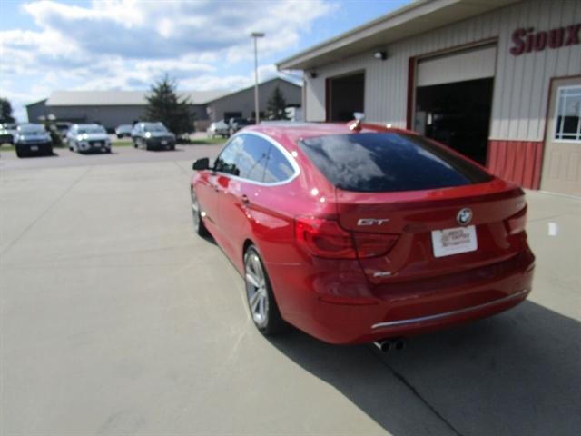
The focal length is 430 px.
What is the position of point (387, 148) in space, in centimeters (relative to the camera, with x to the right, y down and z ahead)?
(73, -53, 327)

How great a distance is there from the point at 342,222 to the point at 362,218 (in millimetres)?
115

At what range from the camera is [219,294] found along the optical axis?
13.9 feet

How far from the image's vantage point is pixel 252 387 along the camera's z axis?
9.11ft

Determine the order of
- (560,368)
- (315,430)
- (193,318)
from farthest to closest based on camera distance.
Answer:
(193,318), (560,368), (315,430)

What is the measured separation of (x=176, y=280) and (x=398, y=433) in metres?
2.96

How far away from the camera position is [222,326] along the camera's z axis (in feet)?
11.8

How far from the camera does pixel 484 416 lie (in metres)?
2.44

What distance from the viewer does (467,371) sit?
9.36ft

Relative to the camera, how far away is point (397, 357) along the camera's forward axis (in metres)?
3.05

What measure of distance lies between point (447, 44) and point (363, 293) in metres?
10.2

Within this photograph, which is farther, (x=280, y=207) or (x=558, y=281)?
(x=558, y=281)

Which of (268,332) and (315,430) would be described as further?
(268,332)

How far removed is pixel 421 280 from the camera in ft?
8.39

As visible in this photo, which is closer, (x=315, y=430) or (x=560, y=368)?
(x=315, y=430)

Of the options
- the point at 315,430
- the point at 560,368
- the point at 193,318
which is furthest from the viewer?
the point at 193,318

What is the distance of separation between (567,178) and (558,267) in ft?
15.0

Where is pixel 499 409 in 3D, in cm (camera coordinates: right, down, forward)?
(120, 110, 249)

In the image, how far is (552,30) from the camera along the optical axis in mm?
8109

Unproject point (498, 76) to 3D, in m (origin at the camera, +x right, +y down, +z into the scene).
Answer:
(4.56, -3.09, 9.46)

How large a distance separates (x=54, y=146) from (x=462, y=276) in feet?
113

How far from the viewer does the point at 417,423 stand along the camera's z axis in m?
2.40

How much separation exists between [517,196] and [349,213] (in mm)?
1264
